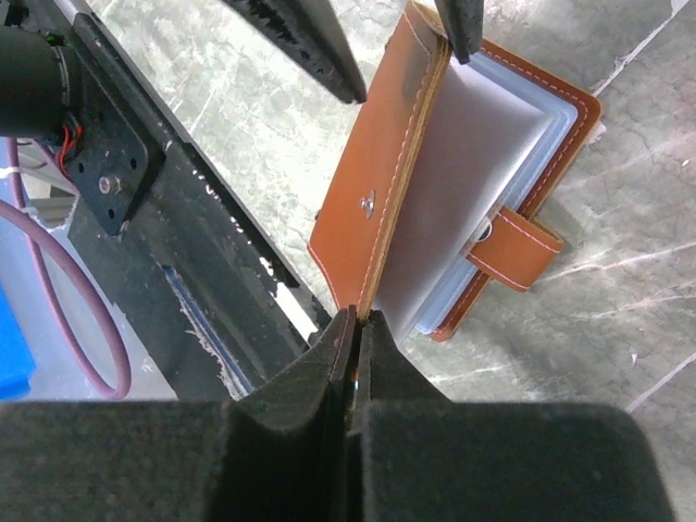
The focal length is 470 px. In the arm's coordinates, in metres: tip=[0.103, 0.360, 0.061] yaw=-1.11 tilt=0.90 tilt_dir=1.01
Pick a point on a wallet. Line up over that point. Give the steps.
Wallet: pixel (469, 135)
Spot straight below the gripper: (406, 301)
Error right in the image ≈ 0.025 m
Error up in the image ≈ 0.057 m
Image right, in the arm's axes = (cos(yaw), sin(yaw)) = (cos(-1.11), sin(-1.11)) = (0.445, -0.896)
Image up, in the arm's axes = (-sin(yaw), cos(yaw)) = (0.896, 0.445)
Move = error right × image right + error up × image up = 0.025 × (0.445, -0.896) + 0.057 × (0.896, 0.445) = (0.062, 0.003) m
Target = tip + move = (0.103, 0.360) + (0.062, 0.003) = (0.165, 0.363) m
Length of the move = √(0.062² + 0.003²) = 0.062 m
Lined up before moving (within 0.02 m)? 0.062 ≥ 0.02, so no
